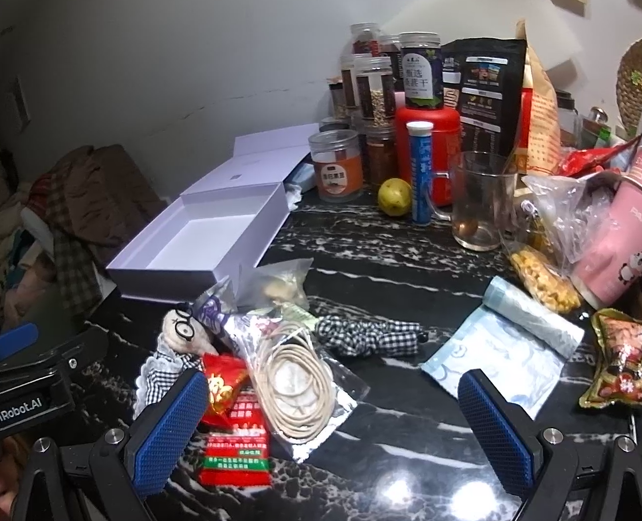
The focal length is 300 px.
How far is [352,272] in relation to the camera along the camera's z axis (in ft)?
1.185

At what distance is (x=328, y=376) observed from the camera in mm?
227

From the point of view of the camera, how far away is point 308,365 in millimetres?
226

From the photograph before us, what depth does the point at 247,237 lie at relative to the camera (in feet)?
1.246

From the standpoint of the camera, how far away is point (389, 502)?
0.509 ft

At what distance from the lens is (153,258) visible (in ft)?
1.549

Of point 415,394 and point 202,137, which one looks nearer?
point 415,394

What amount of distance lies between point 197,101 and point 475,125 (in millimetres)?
728

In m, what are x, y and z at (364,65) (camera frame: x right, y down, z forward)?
(0.063, -0.304, 0.394)

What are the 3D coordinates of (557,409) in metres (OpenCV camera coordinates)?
(0.197, 0.121, 0.171)

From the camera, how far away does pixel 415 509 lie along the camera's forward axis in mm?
147

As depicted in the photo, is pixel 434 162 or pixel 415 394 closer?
pixel 415 394

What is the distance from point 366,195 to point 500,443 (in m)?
0.487

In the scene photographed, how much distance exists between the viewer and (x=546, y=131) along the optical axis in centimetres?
29.3

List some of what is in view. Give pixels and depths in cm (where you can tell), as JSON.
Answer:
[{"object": "blue tube", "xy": [421, 172], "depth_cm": 36.6}, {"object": "red canister", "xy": [446, 140], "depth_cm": 37.7}, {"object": "bag roll", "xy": [527, 319], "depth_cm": 23.2}, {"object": "glass mug", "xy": [483, 201]}, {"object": "lemon", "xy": [394, 196], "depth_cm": 41.4}, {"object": "bagged cream cable", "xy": [301, 388]}]

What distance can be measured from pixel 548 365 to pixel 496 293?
0.292 ft

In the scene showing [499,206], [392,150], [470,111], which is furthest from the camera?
[392,150]

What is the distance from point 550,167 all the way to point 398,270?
0.853 ft
